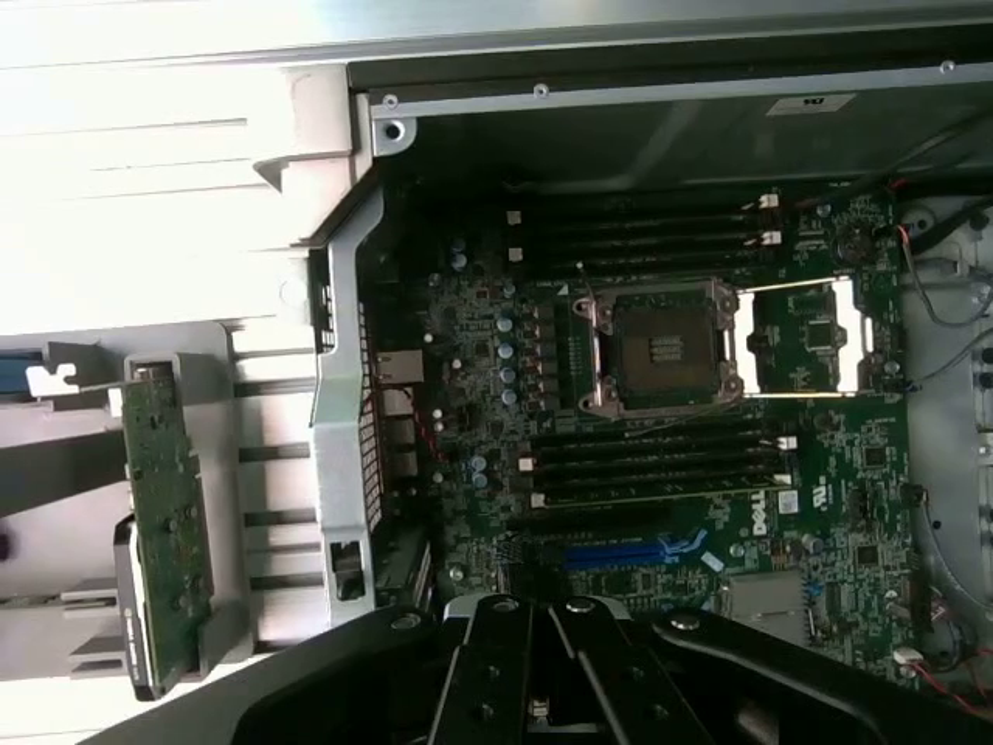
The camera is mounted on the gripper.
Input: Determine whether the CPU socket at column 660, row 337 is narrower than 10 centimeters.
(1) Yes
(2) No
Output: (1)
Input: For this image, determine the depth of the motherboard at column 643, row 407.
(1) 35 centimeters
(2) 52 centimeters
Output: (1)
